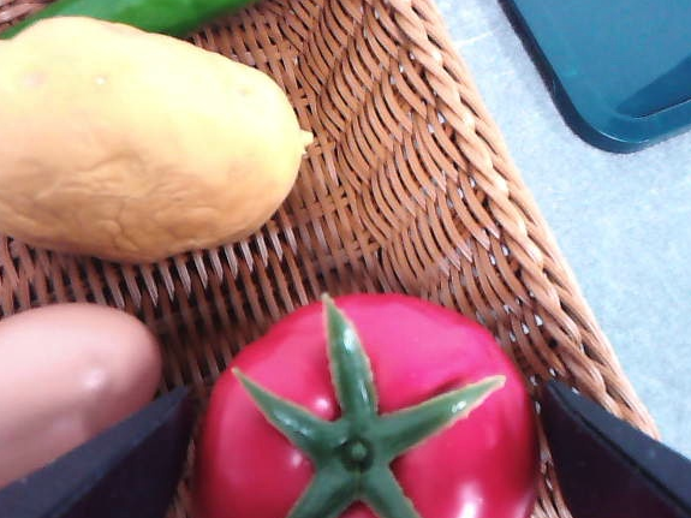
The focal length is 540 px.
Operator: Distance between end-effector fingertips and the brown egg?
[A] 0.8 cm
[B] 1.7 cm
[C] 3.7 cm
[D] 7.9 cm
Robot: [D] 7.9 cm
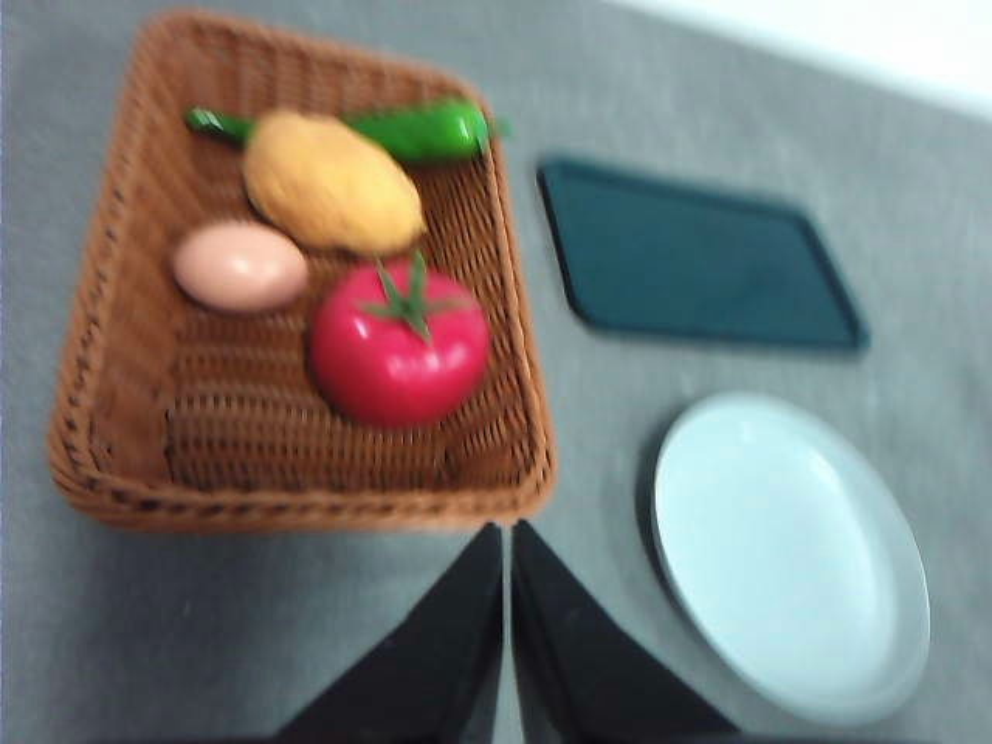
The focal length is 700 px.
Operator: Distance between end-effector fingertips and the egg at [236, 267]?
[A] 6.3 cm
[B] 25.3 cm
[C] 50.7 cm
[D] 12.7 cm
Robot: [B] 25.3 cm
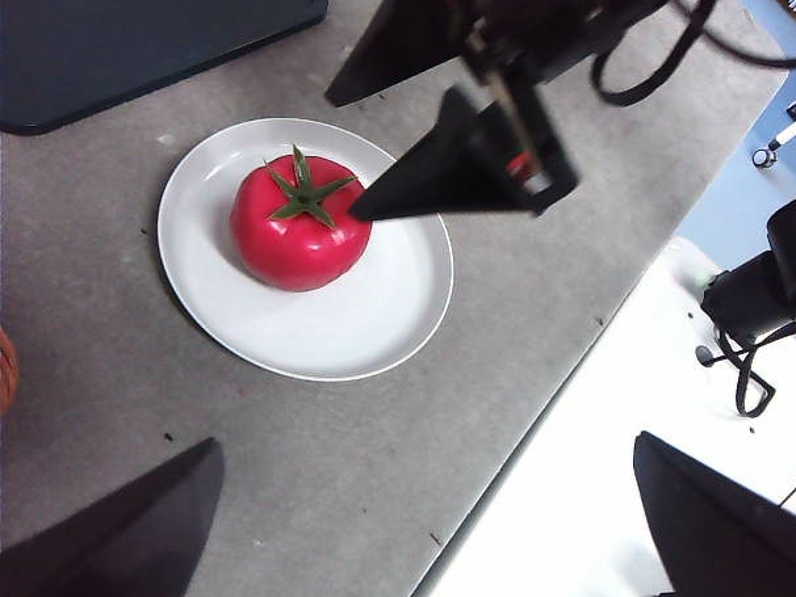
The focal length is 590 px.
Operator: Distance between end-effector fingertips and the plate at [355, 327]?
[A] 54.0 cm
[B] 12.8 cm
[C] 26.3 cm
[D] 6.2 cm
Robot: [C] 26.3 cm
